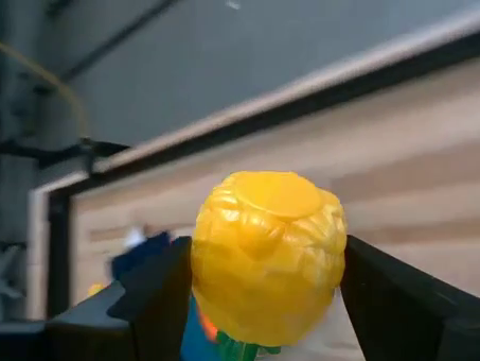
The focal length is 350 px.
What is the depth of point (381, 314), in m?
0.079
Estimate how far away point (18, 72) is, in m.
3.314
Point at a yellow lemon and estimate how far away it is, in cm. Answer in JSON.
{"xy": [268, 255], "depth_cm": 8.4}
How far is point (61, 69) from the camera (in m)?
2.780
